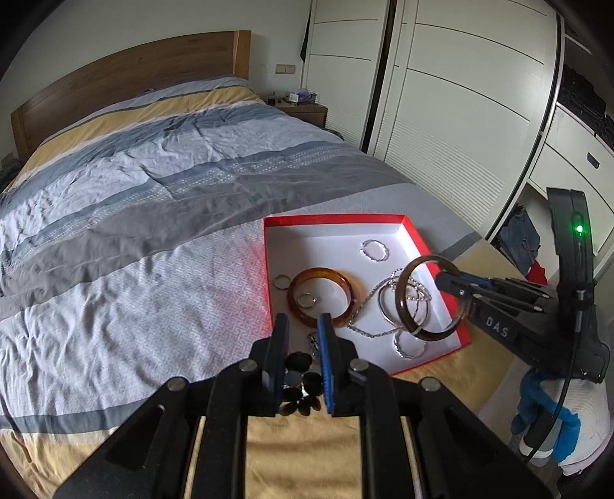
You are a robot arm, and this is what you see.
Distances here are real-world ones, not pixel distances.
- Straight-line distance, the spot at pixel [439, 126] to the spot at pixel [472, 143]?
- roughly 0.192 m
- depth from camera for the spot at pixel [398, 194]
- roughly 0.433 m
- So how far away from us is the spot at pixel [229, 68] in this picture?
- roughly 1.164 m
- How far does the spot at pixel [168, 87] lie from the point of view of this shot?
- roughly 0.946 m
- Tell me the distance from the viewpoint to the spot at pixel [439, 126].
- roughly 0.858 m
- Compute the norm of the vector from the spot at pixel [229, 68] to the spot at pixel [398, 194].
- roughly 1.547 m
